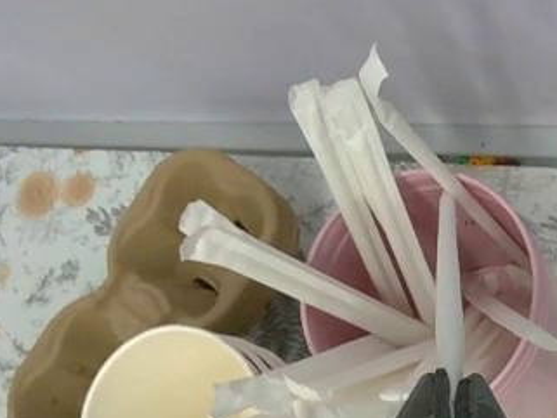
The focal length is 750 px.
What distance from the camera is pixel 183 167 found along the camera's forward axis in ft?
1.62

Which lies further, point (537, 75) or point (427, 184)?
point (537, 75)

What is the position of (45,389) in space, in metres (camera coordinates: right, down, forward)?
(-0.140, 0.113, 0.499)

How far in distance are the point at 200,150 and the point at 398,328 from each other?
0.669 ft

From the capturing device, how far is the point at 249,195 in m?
0.47

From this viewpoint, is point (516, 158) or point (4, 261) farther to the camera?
point (4, 261)

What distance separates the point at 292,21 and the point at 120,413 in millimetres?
218

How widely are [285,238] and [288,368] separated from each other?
0.656 feet

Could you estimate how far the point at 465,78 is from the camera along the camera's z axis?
1.419ft

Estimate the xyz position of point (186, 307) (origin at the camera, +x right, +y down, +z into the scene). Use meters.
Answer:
(-0.052, 0.059, 0.467)

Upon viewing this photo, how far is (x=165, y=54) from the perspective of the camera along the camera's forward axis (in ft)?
1.65

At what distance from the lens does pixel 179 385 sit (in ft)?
1.12

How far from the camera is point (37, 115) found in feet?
2.22

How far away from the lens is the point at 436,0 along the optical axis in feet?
1.20

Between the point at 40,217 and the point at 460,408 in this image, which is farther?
the point at 40,217

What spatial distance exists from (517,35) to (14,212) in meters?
0.44

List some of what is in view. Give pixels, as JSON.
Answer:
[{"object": "wrapped straw", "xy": [448, 273]}, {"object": "pink cup", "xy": [547, 365]}]

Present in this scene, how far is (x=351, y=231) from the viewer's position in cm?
33.1
